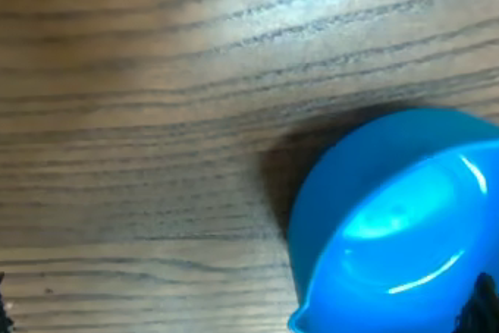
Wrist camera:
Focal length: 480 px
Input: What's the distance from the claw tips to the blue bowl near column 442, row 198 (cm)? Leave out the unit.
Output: 9.7
